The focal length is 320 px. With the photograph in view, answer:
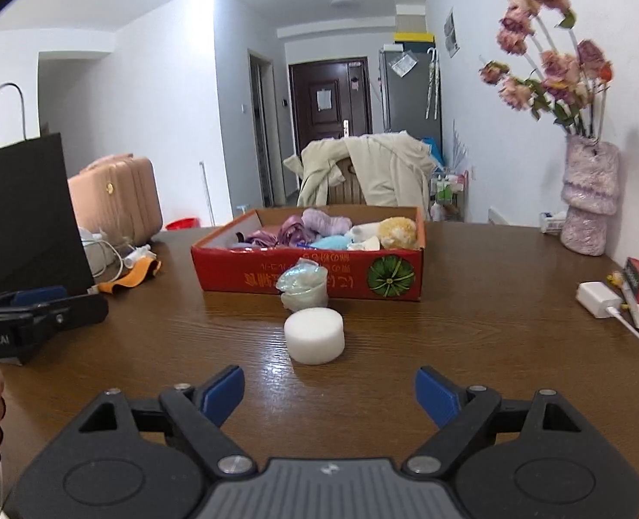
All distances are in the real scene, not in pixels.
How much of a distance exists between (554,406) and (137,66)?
3.735 meters

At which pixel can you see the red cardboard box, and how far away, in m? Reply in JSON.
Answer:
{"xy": [265, 277], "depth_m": 0.425}

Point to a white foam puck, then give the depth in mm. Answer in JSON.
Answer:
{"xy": [314, 335], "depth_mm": 294}

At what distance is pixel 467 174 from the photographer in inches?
72.88

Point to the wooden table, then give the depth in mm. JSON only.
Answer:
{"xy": [481, 329], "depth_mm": 317}

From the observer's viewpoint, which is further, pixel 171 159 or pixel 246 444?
pixel 171 159

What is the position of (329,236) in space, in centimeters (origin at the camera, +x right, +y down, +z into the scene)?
(1.8, -4.0, 56.3)

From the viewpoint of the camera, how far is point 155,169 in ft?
9.513

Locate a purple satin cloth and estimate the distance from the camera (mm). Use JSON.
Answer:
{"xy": [294, 232], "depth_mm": 514}

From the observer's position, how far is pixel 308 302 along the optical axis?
0.356m

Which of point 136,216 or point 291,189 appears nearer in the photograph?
point 136,216

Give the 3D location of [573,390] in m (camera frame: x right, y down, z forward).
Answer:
(0.234, 0.113, 0.208)

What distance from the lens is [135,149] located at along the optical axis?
2.851 meters

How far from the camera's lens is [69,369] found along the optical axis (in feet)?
0.993

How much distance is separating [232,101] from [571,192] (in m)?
3.064

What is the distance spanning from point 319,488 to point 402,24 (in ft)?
13.412

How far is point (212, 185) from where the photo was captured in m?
2.875

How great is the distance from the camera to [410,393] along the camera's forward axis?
0.810ft

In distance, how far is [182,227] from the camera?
9.567ft

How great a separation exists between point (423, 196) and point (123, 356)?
1.067m

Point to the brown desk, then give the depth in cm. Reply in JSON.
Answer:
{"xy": [460, 329], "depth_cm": 32.3}

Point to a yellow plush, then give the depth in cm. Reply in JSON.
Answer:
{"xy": [397, 234], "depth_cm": 46.0}

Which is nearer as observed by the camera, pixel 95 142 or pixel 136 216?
pixel 136 216
